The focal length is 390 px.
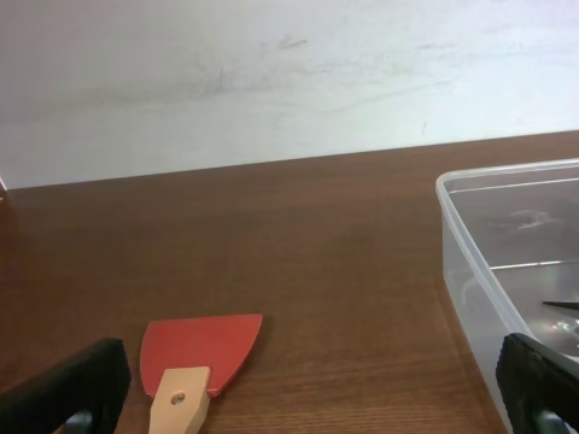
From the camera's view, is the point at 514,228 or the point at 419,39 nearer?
the point at 514,228

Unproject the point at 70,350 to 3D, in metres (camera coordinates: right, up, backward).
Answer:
(-0.186, -0.113, -0.343)

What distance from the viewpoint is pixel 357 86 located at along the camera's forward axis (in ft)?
1.84

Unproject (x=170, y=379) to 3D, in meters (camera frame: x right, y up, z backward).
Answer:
(-0.083, -0.115, -0.281)

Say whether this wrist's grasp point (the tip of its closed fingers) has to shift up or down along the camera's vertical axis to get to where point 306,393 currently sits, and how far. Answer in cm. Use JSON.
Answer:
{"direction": "down", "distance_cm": 8.9}

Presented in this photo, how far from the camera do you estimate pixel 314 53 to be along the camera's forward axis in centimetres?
54.3

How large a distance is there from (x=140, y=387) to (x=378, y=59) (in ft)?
1.59

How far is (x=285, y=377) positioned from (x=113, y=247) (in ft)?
0.95

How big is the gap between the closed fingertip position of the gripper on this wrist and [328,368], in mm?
207

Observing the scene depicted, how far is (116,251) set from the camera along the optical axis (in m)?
0.47

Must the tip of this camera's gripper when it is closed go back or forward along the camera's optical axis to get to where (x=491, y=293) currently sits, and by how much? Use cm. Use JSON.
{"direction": "forward", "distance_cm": 10.1}

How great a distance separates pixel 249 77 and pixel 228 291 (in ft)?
1.08

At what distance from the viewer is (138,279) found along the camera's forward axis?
1.367 ft

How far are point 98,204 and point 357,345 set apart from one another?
1.496ft

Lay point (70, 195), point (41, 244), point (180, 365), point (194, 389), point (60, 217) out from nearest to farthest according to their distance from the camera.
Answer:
1. point (194, 389)
2. point (180, 365)
3. point (41, 244)
4. point (60, 217)
5. point (70, 195)

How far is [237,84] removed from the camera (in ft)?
1.87

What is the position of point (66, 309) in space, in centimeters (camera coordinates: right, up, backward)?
(-21.5, -9.0, -39.2)

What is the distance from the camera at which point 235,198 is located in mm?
542

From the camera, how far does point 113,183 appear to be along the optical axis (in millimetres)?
645

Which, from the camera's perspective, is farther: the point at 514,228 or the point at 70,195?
the point at 70,195

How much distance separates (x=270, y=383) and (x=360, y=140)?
41.8 centimetres

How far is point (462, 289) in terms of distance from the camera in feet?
0.88

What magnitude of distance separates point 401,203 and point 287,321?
218 millimetres

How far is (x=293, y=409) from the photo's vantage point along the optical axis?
263 mm

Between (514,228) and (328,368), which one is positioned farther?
(514,228)

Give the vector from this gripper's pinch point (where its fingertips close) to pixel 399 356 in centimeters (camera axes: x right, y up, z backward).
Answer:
(7.7, -6.9, -19.0)

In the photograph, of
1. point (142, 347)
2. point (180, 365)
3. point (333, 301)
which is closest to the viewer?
point (180, 365)
